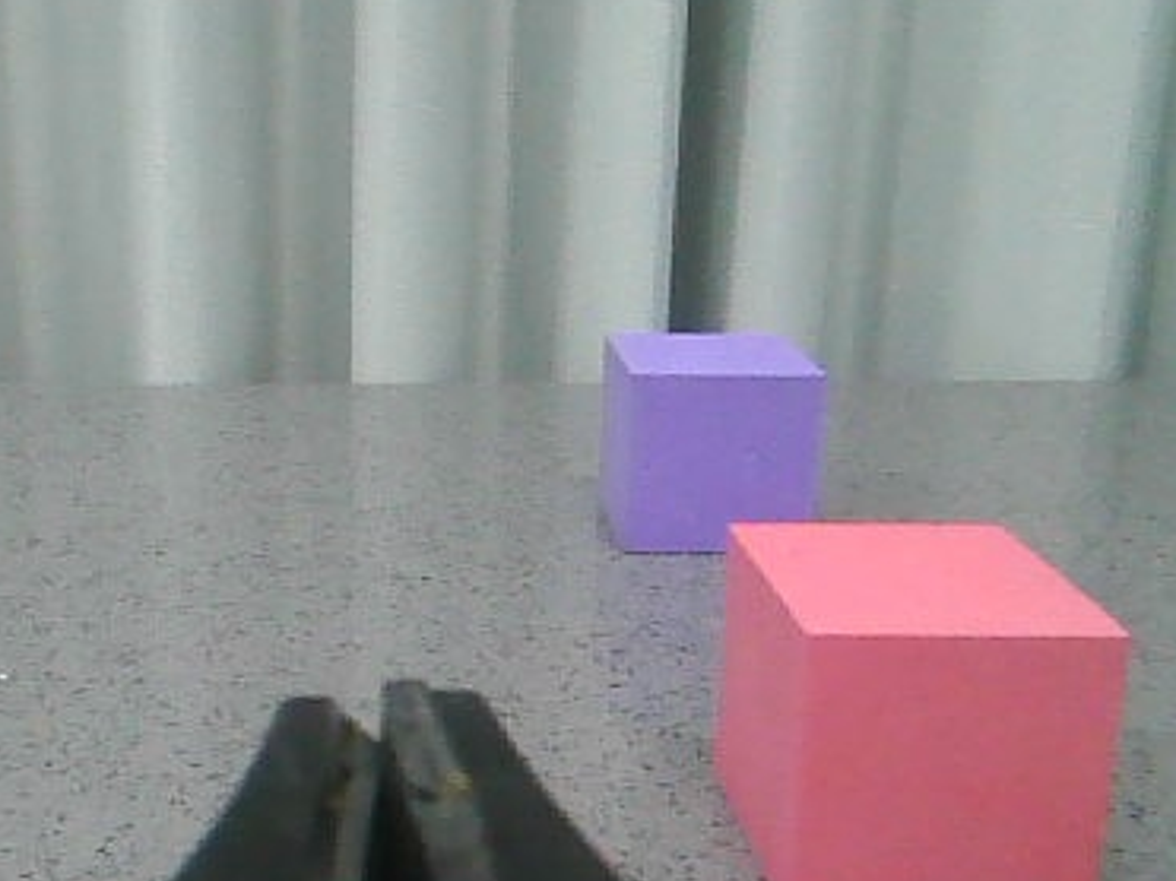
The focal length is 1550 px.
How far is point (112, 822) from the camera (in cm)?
33.5
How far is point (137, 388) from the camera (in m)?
0.700
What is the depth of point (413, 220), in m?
0.697
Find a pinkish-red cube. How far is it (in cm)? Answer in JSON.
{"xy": [917, 717], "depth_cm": 29.0}
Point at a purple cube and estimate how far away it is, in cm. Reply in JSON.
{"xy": [711, 438], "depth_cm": 48.4}
